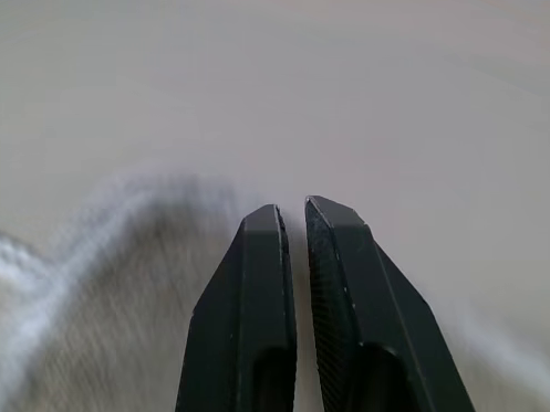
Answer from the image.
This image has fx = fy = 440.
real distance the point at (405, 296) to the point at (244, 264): 2.5 centimeters.
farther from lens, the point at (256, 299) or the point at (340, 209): The point at (340, 209).
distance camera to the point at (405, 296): 6.7 centimeters.
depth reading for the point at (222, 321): 6.4 centimeters.
